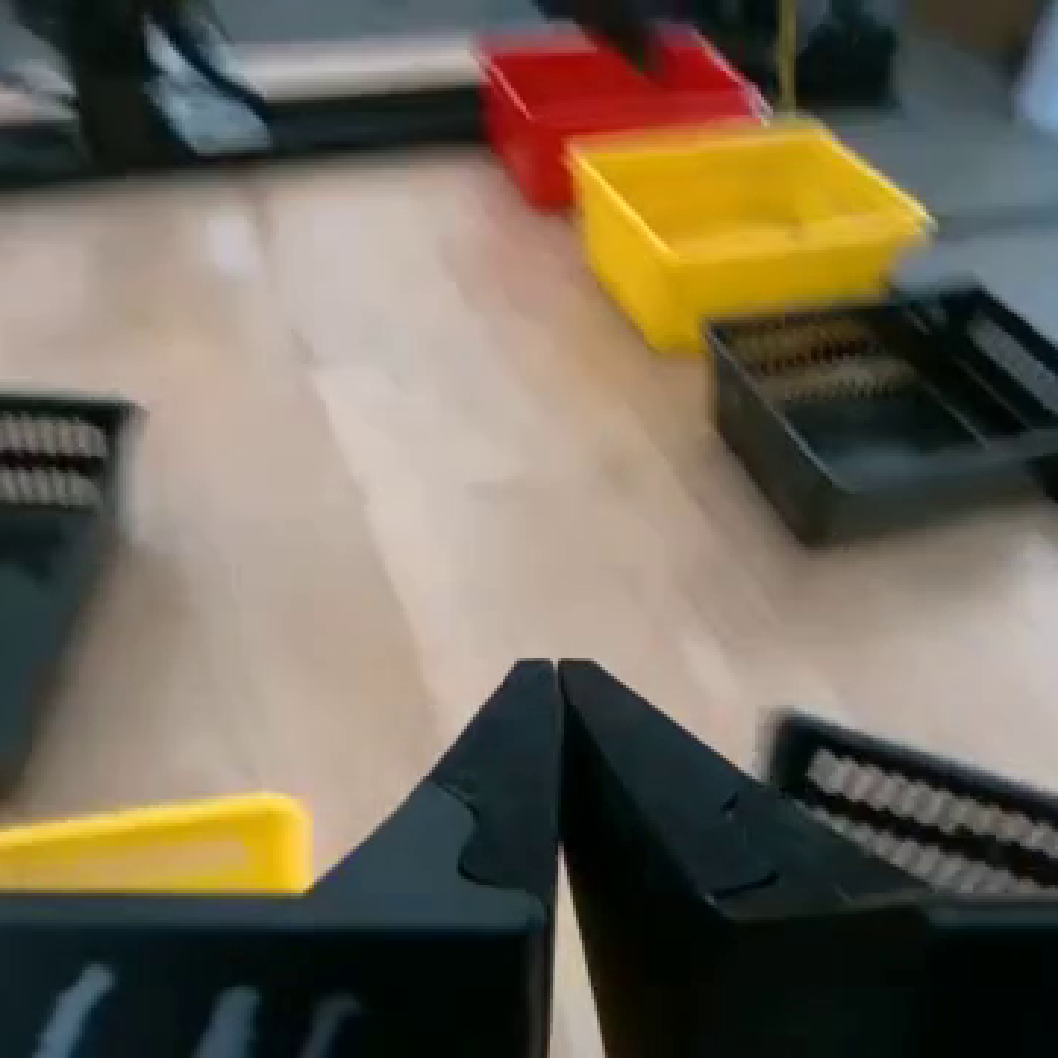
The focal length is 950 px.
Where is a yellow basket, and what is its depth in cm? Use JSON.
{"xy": [739, 218], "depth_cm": 55.3}
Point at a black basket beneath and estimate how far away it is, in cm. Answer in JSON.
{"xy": [974, 833], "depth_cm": 27.0}
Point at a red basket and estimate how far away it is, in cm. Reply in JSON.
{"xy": [545, 72], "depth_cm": 59.9}
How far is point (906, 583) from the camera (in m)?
0.38
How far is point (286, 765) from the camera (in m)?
0.31
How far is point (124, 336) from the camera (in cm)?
46.6
